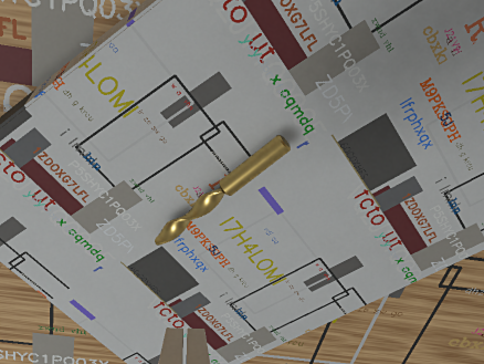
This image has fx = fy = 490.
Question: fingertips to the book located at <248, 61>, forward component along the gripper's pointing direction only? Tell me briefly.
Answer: Around 7.3 centimeters to go.

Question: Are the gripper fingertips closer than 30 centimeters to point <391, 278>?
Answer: yes

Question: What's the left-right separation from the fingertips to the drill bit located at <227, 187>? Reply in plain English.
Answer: For the drill bit located at <227, 187>: 1.4 centimeters to the right.

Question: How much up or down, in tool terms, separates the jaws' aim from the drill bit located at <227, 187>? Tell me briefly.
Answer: Target offset 0.9 centimeters up.

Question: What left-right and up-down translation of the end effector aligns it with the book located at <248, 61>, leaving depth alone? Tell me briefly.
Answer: Translate 1.9 centimeters to the right and 5.4 centimeters up.

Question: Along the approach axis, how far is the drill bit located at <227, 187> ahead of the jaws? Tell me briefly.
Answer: Looks like 6.8 centimeters.

